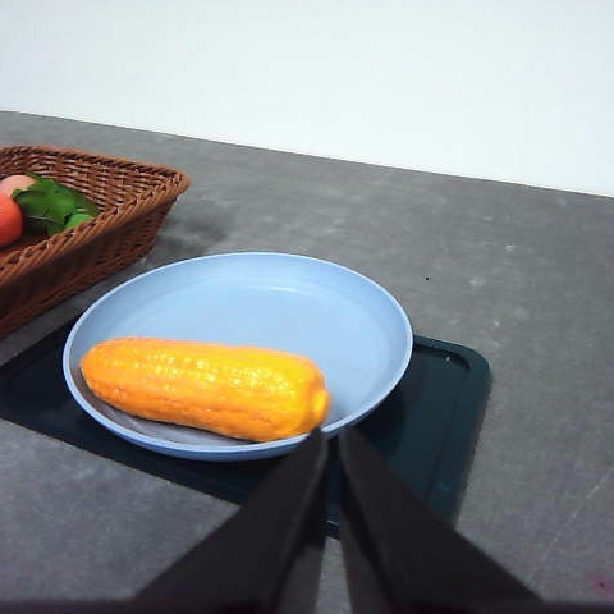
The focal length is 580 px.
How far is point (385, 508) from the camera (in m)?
0.09
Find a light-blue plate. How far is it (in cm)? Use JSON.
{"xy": [282, 308], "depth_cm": 40.6}
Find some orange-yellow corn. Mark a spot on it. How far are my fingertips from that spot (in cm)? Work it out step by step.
Where the fingertips would meet: pixel (334, 443), depth ≈ 12.3 cm
Orange-yellow corn: pixel (207, 385), depth ≈ 27.7 cm
Ahead = object depth - fingertip depth = 27.7 - 12.3 = 15.4 cm
Right of the fingertips ≈ -6.0 cm
Down from the fingertips ≈ 0.9 cm
Distance = √(ahead² + right² + down²) = √(15.4² + (-6.0)² + 0.9²) = 16.6 cm
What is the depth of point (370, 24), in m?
0.67
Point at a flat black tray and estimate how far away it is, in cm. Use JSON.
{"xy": [447, 383], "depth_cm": 35.1}
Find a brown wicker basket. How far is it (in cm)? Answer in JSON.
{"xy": [27, 261], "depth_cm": 34.4}
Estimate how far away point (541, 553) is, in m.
0.25
